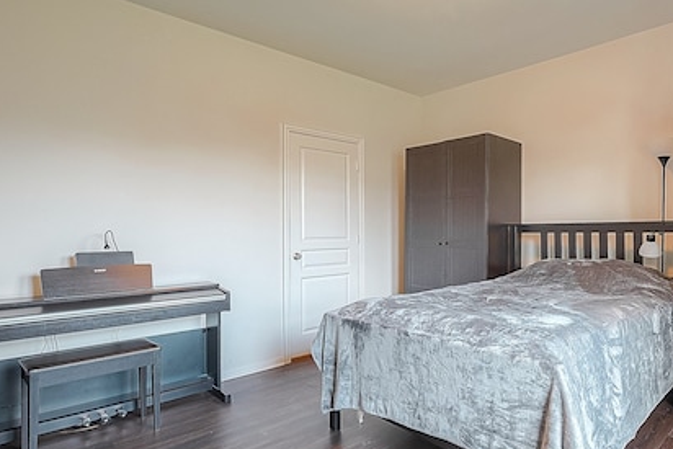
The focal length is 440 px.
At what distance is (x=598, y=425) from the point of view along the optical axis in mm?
1653

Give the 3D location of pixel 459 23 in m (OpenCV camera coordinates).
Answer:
(0.95, -1.55, 3.18)

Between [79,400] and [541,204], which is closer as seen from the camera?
[79,400]

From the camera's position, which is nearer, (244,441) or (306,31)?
(244,441)

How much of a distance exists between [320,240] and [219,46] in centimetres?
191

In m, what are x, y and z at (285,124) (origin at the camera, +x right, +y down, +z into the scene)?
(-0.43, -0.92, 4.07)

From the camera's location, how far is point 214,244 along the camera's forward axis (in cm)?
373

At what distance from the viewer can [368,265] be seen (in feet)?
15.5

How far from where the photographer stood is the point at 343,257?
452 cm

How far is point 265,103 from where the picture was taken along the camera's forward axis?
13.0 feet

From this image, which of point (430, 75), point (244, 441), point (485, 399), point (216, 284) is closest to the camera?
point (485, 399)

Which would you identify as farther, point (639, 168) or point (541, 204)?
point (541, 204)

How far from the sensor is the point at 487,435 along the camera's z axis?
181cm

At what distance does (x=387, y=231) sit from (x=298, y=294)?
127cm

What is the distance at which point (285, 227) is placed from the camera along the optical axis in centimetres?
410

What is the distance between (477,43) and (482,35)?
17 centimetres

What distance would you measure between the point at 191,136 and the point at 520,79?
120 inches

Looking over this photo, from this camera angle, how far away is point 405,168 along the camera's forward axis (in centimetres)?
470

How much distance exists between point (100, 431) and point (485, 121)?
402cm

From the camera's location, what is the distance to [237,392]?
3484mm

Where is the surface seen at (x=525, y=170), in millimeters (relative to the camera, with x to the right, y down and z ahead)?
(1859, -532, 4061)

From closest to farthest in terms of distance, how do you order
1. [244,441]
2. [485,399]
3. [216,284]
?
[485,399] < [244,441] < [216,284]

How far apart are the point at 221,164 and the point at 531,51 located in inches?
112
